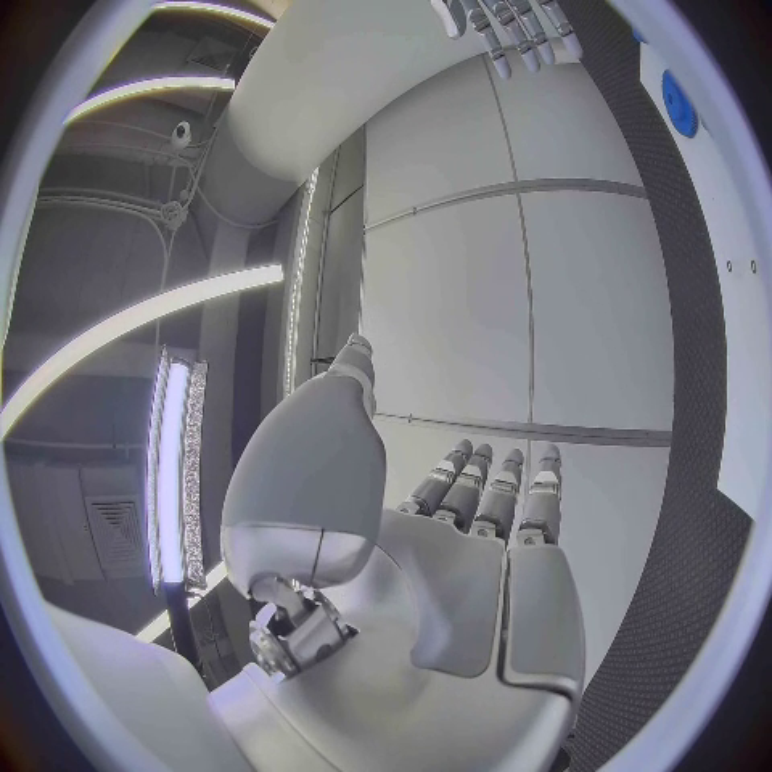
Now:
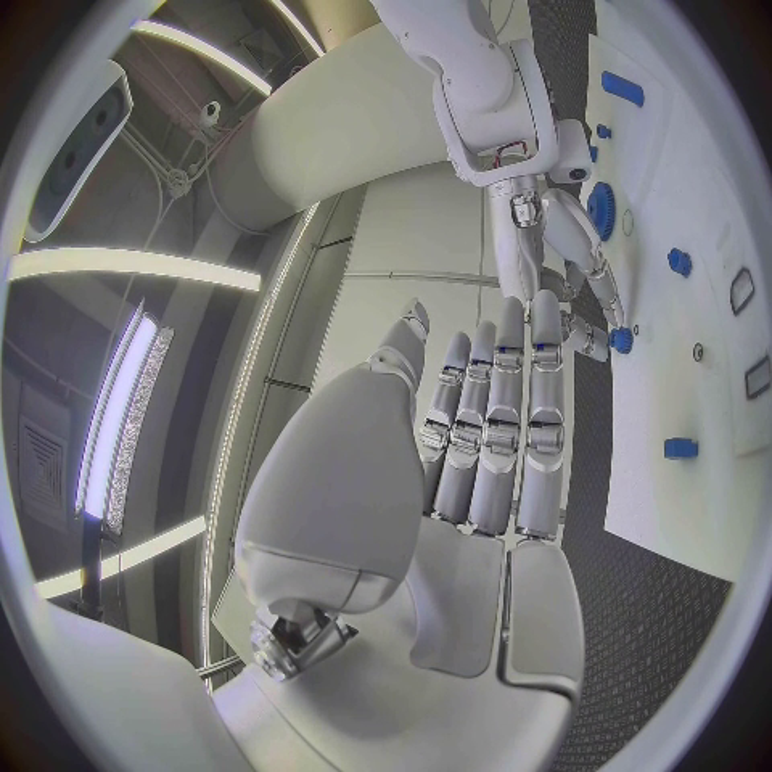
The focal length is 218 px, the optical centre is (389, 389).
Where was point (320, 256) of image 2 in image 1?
[335, 220]
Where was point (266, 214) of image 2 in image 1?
[269, 202]
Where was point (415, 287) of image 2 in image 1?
[443, 216]
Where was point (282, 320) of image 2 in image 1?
[313, 298]
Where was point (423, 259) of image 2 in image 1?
[447, 183]
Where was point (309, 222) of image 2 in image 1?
[314, 191]
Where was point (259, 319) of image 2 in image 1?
[291, 306]
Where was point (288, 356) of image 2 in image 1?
[328, 330]
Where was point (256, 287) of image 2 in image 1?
[279, 277]
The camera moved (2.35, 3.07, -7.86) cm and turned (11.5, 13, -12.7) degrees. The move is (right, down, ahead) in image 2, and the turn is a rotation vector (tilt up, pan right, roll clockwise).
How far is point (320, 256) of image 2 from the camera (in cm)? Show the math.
In image 1: (335, 220)
Lens distortion: too large to triangulate
Estimated depth ≈ 173.4 cm
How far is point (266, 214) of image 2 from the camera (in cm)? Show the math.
In image 1: (269, 202)
Lens distortion: too large to triangulate
Estimated depth ≈ 147.0 cm
